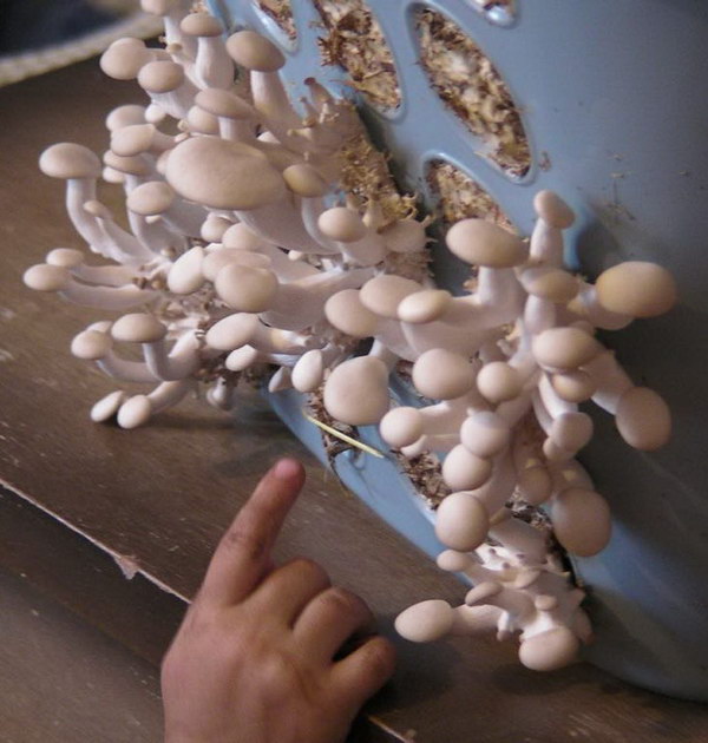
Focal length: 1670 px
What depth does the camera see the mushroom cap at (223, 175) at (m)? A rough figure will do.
0.55

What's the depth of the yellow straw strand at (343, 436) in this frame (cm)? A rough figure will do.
72

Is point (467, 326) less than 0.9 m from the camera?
Yes

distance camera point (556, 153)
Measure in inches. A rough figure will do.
21

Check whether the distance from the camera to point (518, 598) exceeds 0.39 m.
Yes

